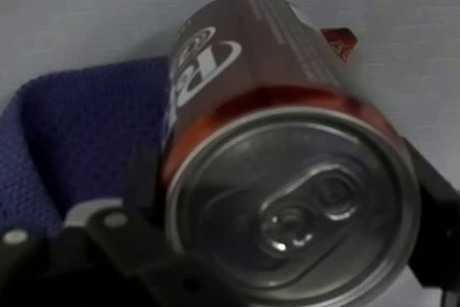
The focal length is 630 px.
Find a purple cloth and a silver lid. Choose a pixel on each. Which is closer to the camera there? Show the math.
Purple cloth: at (81, 116), depth ≈ 27.1 cm
Silver lid: at (295, 189), depth ≈ 14.0 cm
Depths: 14.0 < 27.1
Closer to the camera: silver lid
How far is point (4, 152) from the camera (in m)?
0.24
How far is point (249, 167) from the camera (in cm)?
13.9
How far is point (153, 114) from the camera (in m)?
0.27
